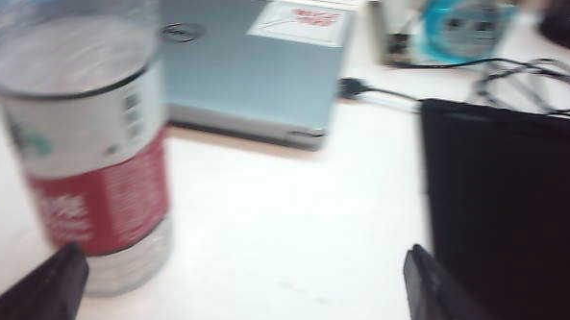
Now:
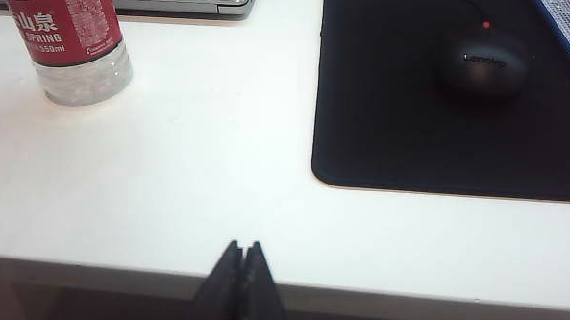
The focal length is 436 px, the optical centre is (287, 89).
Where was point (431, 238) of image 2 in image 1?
out of view
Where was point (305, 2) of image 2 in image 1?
[393, 127]
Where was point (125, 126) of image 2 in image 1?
out of view
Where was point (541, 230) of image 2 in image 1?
out of view
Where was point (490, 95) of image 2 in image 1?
out of view
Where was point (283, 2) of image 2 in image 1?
[365, 123]
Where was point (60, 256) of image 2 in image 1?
out of view
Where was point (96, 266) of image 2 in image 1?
out of view
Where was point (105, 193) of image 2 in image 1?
out of view
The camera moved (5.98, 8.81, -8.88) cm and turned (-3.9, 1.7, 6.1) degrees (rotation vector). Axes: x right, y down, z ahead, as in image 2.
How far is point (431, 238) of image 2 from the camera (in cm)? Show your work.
In image 1: out of view, so can't triangulate
Depth: about 22.5 cm
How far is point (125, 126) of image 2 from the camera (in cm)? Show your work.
In image 1: out of view, so can't triangulate
Depth: about 30.0 cm
